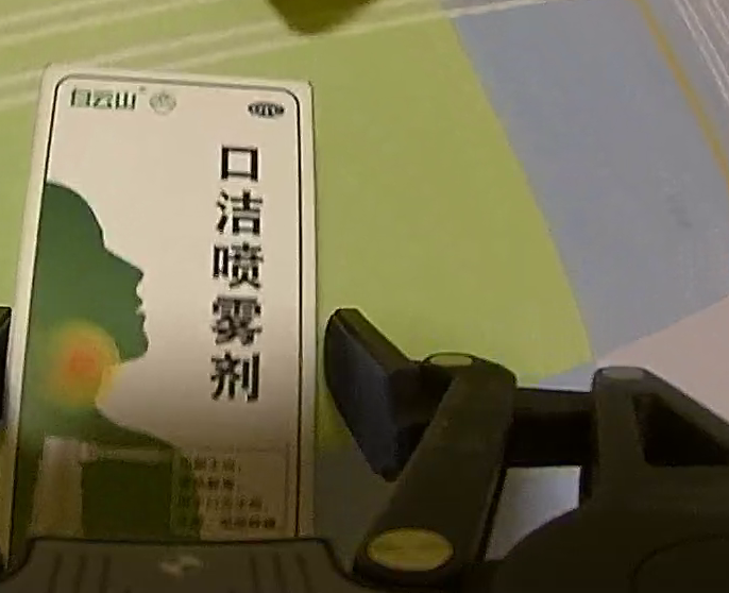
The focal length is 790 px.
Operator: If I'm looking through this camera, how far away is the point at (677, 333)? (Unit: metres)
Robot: 0.206m
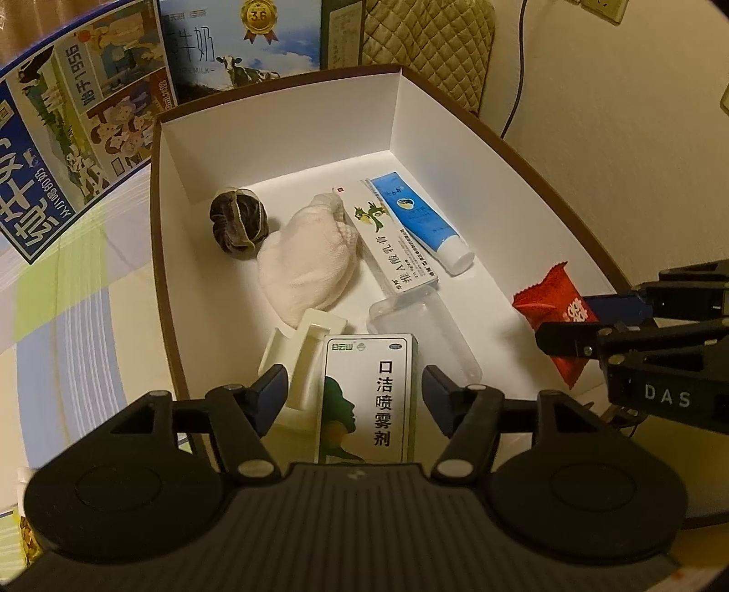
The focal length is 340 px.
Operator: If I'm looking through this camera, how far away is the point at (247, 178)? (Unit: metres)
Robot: 0.334m
